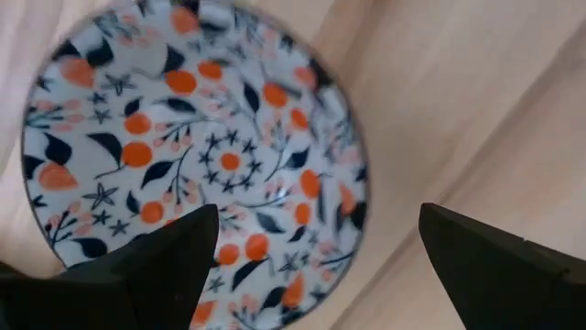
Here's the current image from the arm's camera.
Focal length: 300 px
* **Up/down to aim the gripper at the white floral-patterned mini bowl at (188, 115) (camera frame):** up
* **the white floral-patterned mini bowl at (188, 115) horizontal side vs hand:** left
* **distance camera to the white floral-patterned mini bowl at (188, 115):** 13.7 centimeters
